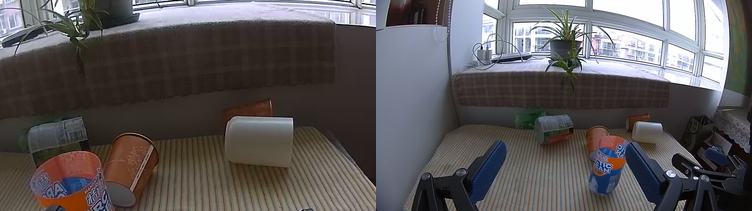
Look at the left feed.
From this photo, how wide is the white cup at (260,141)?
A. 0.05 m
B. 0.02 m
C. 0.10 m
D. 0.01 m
C
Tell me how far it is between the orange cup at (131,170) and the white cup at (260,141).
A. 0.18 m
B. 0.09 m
A
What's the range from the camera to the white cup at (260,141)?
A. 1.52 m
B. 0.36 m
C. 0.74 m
B
